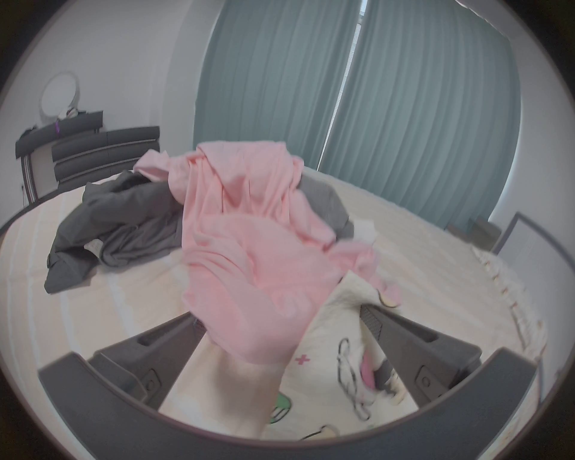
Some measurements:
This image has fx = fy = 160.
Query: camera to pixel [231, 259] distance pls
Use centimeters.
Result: 11.7
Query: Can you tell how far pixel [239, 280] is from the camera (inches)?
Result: 4.3
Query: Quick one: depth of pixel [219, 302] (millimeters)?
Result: 99
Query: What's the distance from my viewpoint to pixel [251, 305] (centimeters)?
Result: 9.8
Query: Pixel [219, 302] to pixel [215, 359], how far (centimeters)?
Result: 5.1
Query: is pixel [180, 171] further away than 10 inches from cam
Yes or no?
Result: No.
